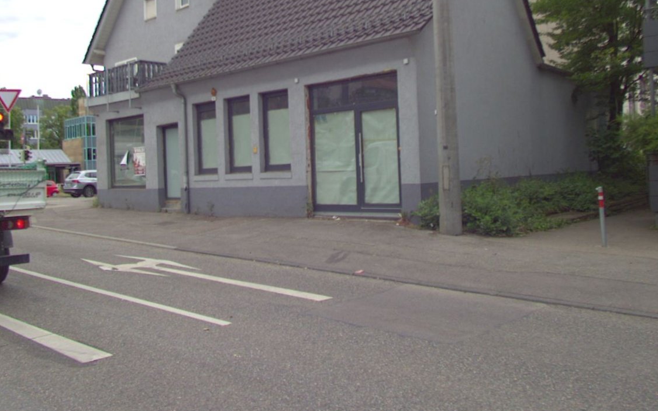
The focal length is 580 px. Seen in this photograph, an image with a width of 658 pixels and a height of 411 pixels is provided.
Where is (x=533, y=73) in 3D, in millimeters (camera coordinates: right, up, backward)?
(5444, 3453, -16092)

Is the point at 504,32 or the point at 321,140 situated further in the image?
the point at 504,32

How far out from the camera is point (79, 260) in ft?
32.7

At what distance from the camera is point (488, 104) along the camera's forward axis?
45.4ft

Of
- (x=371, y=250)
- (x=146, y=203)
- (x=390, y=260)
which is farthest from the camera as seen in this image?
(x=146, y=203)

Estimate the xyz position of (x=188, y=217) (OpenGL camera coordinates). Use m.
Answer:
(-3.81, -0.31, -15.54)

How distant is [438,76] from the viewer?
1046cm

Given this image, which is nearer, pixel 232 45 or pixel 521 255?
pixel 521 255

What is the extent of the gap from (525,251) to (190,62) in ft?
36.0

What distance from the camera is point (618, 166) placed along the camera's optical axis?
17699mm

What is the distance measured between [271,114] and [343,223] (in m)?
3.32

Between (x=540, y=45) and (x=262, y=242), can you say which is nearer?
(x=262, y=242)

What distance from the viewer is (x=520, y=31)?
15.4 m

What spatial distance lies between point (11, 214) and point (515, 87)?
1245 cm

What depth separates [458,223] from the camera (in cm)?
1046

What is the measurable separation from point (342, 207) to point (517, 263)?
4.94 meters

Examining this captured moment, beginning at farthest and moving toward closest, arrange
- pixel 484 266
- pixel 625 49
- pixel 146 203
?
pixel 625 49 → pixel 146 203 → pixel 484 266

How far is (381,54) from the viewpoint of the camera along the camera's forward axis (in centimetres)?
1146

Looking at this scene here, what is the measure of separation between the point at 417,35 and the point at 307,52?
9.28 feet

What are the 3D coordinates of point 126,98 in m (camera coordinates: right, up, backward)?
(-6.05, 3.08, -16.72)

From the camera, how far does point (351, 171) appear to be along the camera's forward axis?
41.1ft

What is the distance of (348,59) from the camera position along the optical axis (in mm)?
11884

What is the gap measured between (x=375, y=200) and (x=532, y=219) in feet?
10.5
